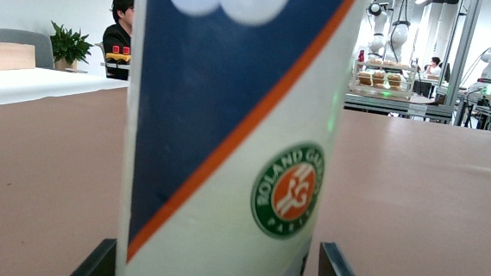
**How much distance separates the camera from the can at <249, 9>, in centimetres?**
8

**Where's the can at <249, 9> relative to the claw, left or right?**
right

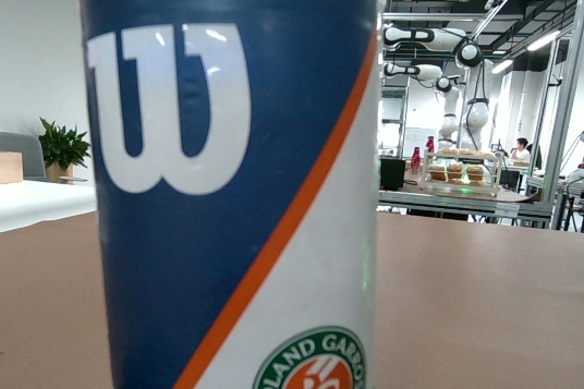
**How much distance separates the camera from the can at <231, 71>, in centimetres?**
7

